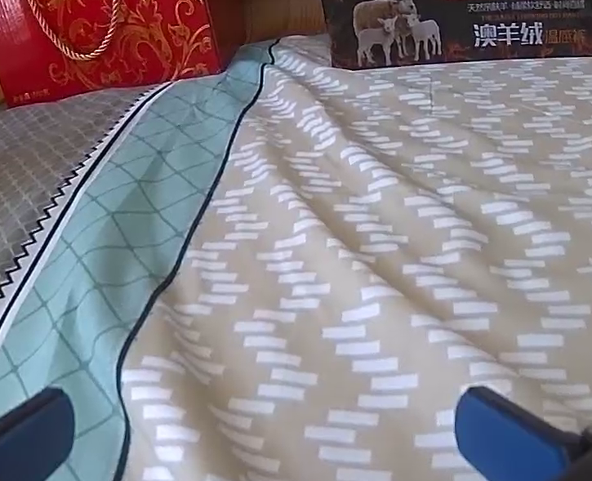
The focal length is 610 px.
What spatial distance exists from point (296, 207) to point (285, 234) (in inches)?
0.56

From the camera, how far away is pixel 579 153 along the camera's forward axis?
275 millimetres

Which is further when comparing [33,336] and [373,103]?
[373,103]

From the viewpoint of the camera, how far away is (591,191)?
25.0 cm

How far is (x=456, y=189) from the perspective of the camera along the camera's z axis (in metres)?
0.26

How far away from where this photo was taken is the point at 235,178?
1.024ft

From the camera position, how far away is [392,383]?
19.0cm

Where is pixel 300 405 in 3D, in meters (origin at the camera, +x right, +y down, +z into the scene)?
(0.002, 0.054, 0.193)

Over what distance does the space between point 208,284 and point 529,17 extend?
0.29 metres

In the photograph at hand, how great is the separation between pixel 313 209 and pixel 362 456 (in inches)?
5.13

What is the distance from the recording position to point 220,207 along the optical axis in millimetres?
293

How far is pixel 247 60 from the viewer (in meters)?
0.47

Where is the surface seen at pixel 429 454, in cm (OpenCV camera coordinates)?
(4.0, 6.3, 17.0)

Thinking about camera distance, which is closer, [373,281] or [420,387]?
[420,387]

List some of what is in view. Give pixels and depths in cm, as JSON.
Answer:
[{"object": "patterned bed quilt", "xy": [421, 214], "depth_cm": 25.3}]

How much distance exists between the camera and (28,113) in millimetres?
466

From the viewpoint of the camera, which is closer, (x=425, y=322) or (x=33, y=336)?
(x=425, y=322)

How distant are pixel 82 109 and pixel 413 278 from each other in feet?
1.06
